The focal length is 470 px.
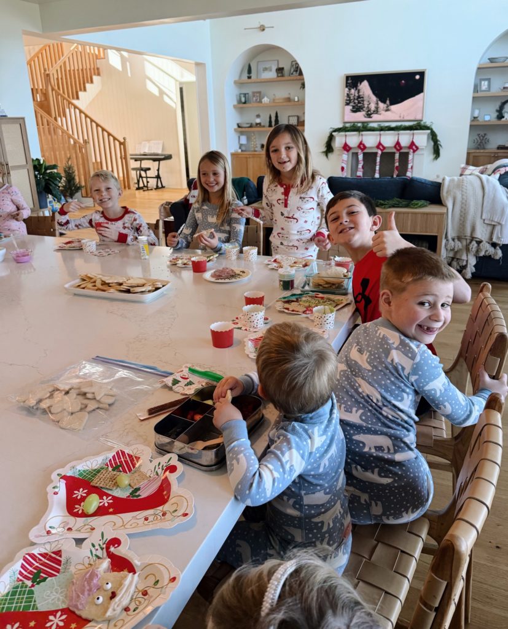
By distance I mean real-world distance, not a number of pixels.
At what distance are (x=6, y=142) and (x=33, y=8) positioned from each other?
164 centimetres

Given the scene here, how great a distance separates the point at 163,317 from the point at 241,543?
83cm

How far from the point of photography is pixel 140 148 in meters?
11.2

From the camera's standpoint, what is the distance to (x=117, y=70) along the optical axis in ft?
34.7

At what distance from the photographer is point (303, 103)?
8.37m

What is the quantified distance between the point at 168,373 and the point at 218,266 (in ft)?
3.56

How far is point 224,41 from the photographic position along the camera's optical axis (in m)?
8.12

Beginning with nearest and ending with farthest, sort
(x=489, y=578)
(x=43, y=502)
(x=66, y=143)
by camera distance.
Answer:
(x=43, y=502), (x=489, y=578), (x=66, y=143)

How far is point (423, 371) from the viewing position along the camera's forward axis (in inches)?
44.5

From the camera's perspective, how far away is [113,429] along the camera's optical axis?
1054 millimetres

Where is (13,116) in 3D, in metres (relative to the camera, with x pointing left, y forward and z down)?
(2.75, 5.41, -2.27)

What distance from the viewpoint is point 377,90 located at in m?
7.62

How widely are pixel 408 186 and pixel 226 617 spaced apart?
15.5ft

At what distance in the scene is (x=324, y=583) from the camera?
47 cm

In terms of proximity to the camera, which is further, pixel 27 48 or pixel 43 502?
pixel 27 48

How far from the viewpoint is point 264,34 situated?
7887mm

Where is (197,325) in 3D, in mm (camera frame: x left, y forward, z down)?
(189, 1584, 38)

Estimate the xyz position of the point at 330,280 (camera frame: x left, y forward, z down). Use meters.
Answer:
(-0.31, 1.88, -0.14)

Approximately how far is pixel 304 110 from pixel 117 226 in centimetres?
655

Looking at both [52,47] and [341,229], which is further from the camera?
[52,47]

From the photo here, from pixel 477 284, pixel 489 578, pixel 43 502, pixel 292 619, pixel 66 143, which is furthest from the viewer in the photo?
pixel 66 143

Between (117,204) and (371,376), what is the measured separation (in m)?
2.30

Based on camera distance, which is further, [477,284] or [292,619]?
[477,284]
